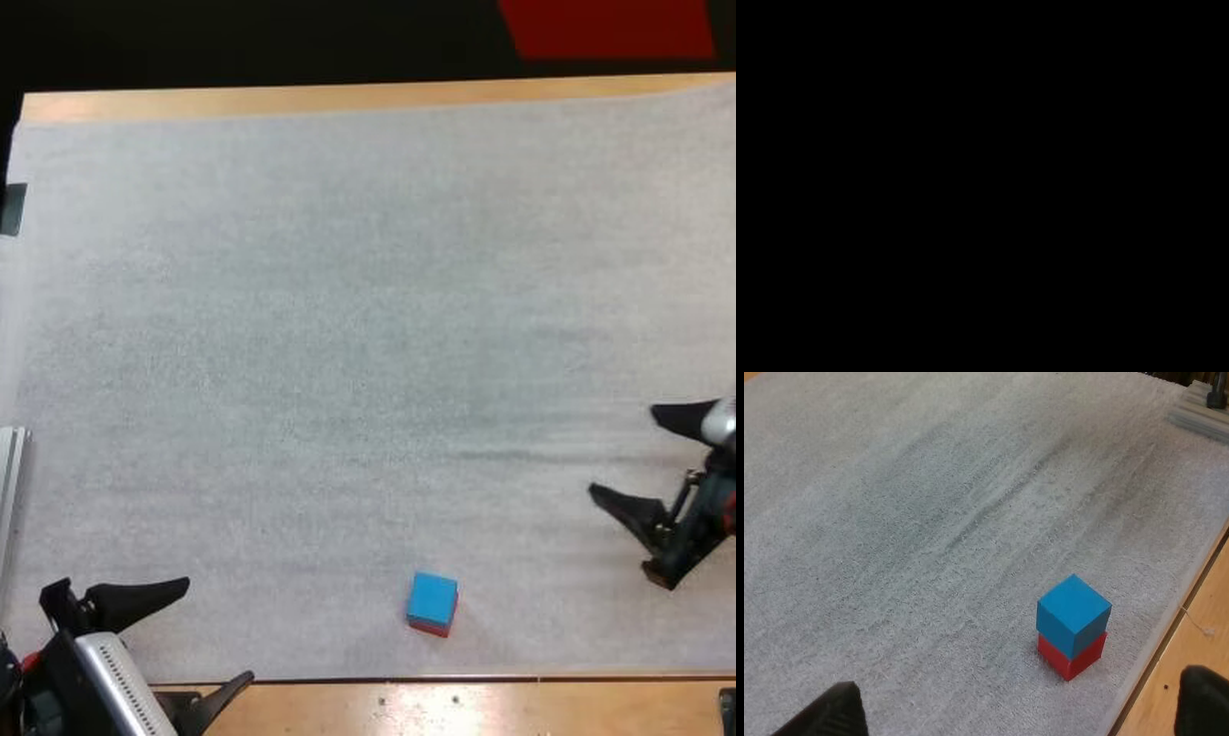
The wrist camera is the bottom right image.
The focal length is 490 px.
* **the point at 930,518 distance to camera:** 53.3 centimeters.
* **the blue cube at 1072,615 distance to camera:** 35.6 centimeters.
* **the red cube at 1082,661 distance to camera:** 39.5 centimeters.
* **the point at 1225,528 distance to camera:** 50.7 centimeters.
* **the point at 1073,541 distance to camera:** 50.3 centimeters.
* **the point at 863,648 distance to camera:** 43.5 centimeters.
